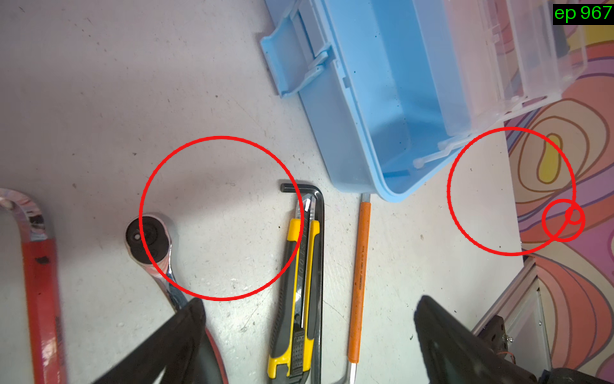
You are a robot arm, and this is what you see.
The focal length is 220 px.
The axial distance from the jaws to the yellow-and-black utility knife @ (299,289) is 7.1 cm.
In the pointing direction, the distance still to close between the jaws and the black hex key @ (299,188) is 11.7 cm.
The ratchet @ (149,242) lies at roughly 13.7 cm from the camera.
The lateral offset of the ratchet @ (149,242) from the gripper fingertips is 10.1 cm to the left.
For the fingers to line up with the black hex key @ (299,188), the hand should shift 0.7 cm to the left.
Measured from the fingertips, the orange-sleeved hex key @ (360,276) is 15.2 cm away.
